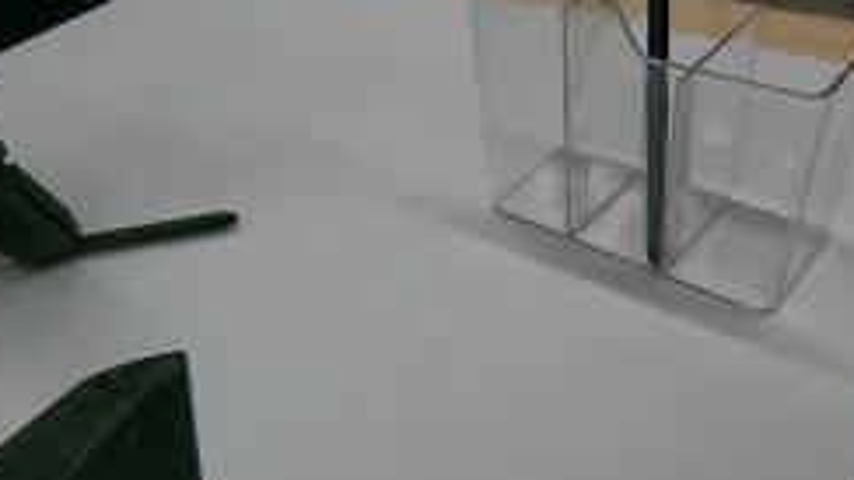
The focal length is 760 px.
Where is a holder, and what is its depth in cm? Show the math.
Location: (684, 110)
Edges: (473, 29), (851, 146)
Apparent size = sqrt((851 - 473)^2 + (146 - 29)^2) = 396 px
Real size ≈ 13.3 cm
Distance from the camera = focal length * real size / apparent size = 760 * 13.3 / 396 = 25.5 cm
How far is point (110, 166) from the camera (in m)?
0.395
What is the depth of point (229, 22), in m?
0.511
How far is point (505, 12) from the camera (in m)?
0.258
